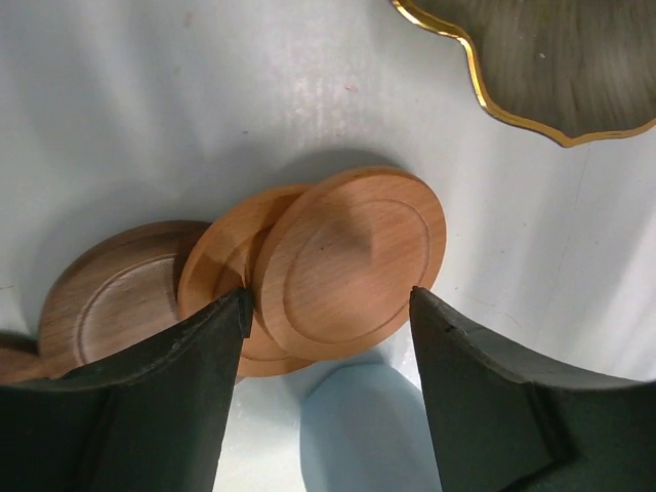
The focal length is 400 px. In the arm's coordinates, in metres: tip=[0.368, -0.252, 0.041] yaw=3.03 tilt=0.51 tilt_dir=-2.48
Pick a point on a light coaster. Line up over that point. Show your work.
Light coaster: pixel (347, 246)
Going straight down, the gripper lands at: (316, 281)
Offset right in the image ~ 0.015 m
Offset up in the image ~ 0.013 m
Image right, in the arm's axes = (cos(yaw), sin(yaw)) = (cos(3.03), sin(3.03)) = (-0.994, 0.111)
Image up, in the arm's axes = (-sin(yaw), cos(yaw)) = (-0.111, -0.994)
Move = offset right * image right + offset up * image up = 0.015 * (-0.994, 0.111) + 0.013 * (-0.111, -0.994) = (-0.016, -0.011) m
Goal = tip + move = (0.368, -0.252) + (-0.016, -0.011) = (0.352, -0.263) m
Distance to move = sqrt((-0.016)**2 + (-0.011)**2) = 0.019 m
Lined up before moving (within 0.02 m)? 0.019 < 0.02, so yes
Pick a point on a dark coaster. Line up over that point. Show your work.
Dark coaster: pixel (117, 296)
Going straight down, the gripper lands at: (316, 281)
Offset right in the image ~ -0.071 m
Offset up in the image ~ 0.006 m (measured in the arm's xy plane; from this camera angle, the point appears below the landing spot)
Image right, in the arm's axes = (cos(yaw), sin(yaw)) = (cos(3.03), sin(3.03)) = (-0.994, 0.111)
Image up, in the arm's axes = (-sin(yaw), cos(yaw)) = (-0.111, -0.994)
Move = offset right * image right + offset up * image up = -0.071 * (-0.994, 0.111) + 0.006 * (-0.111, -0.994) = (0.070, -0.014) m
Goal = tip + move = (0.368, -0.252) + (0.070, -0.014) = (0.438, -0.266) m
Distance to move = sqrt(0.070**2 + (-0.014)**2) = 0.071 m
Lined up before moving (within 0.02 m)? 0.071 >= 0.02, so no
